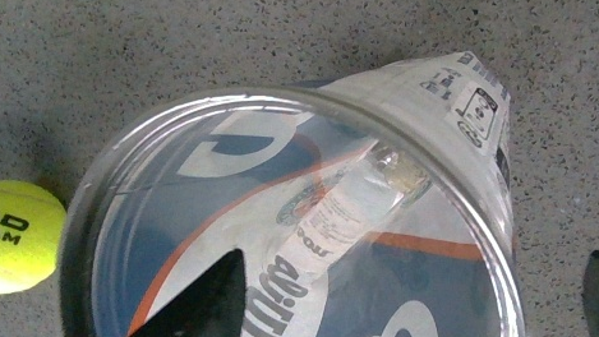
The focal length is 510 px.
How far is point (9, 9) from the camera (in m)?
0.309
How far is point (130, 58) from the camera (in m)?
0.301
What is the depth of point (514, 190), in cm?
27.6
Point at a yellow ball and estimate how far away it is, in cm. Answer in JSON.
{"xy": [8, 220], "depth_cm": 28.3}
